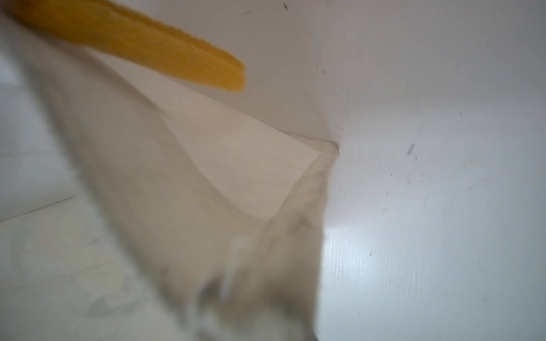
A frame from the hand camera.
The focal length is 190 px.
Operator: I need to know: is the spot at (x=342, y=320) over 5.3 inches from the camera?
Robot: yes
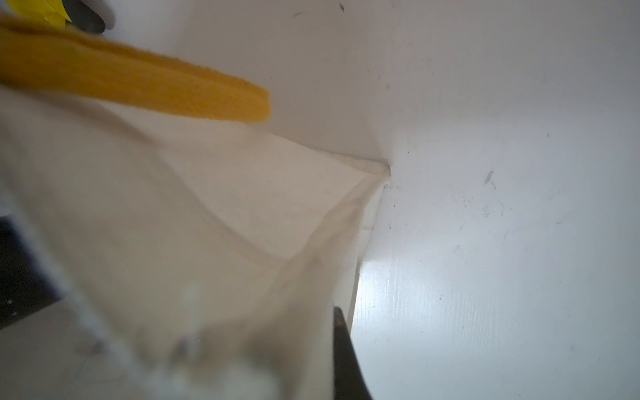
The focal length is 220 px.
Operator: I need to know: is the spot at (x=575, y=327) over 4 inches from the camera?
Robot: yes
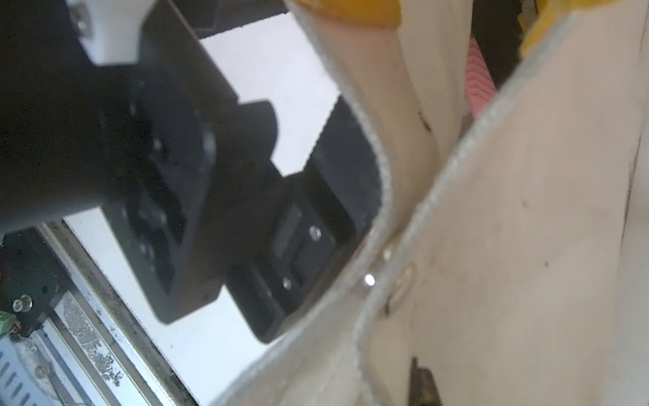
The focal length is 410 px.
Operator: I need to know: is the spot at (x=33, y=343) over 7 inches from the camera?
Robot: yes
